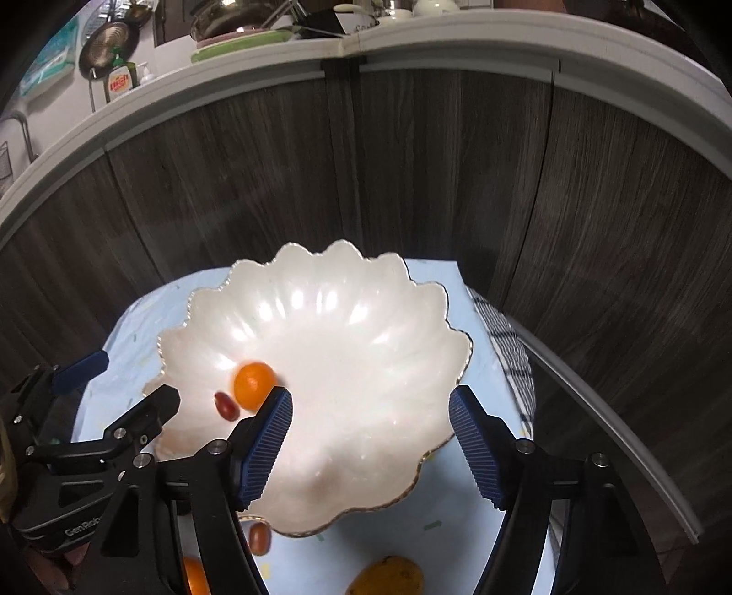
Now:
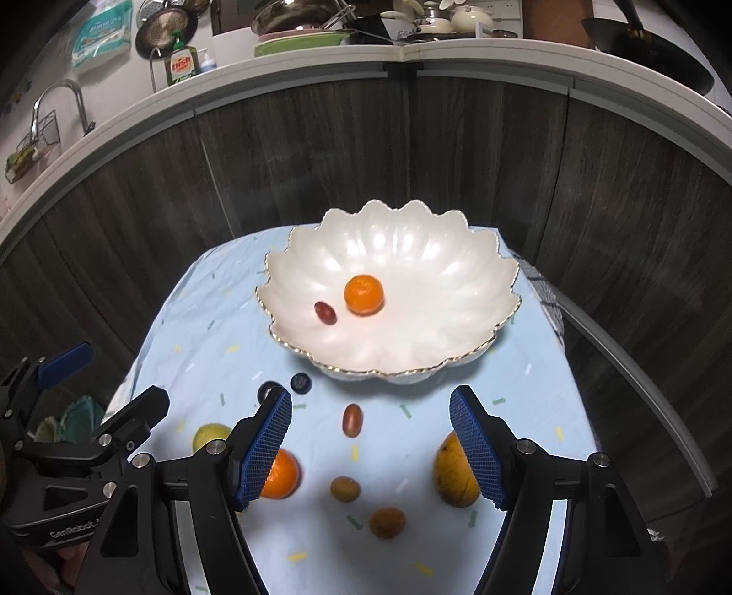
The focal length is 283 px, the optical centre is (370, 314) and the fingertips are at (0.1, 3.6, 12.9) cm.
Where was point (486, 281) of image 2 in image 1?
[427, 355]
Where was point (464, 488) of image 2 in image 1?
out of view
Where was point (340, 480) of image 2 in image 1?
out of view
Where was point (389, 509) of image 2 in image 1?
out of view
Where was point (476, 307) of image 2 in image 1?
[411, 397]
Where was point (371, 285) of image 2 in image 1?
[261, 378]
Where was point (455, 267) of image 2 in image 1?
[390, 333]
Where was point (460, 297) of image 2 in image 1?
[393, 377]
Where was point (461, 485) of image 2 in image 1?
out of view
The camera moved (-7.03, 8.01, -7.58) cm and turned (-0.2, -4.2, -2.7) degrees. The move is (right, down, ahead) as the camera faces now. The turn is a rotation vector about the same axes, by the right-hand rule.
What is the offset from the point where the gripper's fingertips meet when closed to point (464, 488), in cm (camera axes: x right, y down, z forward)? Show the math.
Match in image 1: out of view, so can't triangulate
Depth ≈ 17.2 cm
Right of the camera ≈ 7.0 cm
Down from the camera ≈ 12.8 cm
Offset = (right, down, depth) - fingertips = (7.0, 12.8, 17.2) - (0.1, 3.6, 12.9) = (6.9, 9.2, 4.3) cm
Between the fingers? no
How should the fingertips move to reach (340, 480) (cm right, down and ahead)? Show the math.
Match in image 1: out of view, so can't triangulate
Depth ≈ 19.3 cm
Right of the camera ≈ -2.3 cm
Down from the camera ≈ 13.0 cm
Offset = (right, down, depth) - fingertips = (-2.3, 13.0, 19.3) - (0.1, 3.6, 12.9) = (-2.4, 9.4, 6.4) cm
Between the fingers? no
